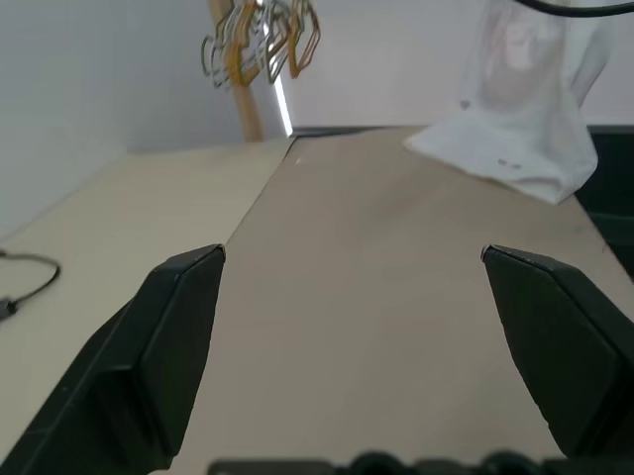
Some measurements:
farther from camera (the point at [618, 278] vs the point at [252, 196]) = point at [252, 196]
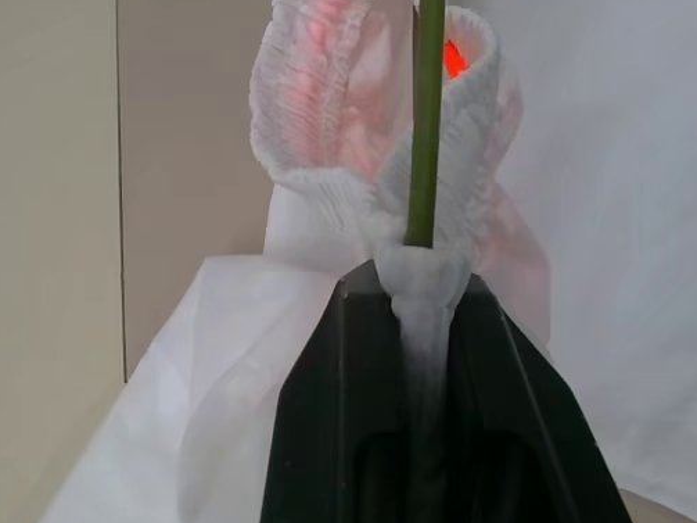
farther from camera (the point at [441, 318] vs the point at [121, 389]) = point at [121, 389]
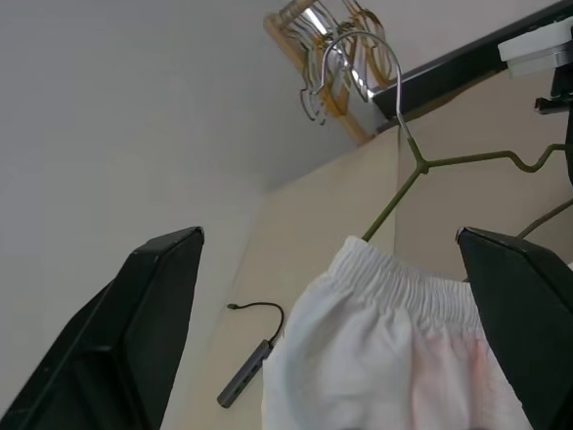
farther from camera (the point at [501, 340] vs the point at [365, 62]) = point at [365, 62]
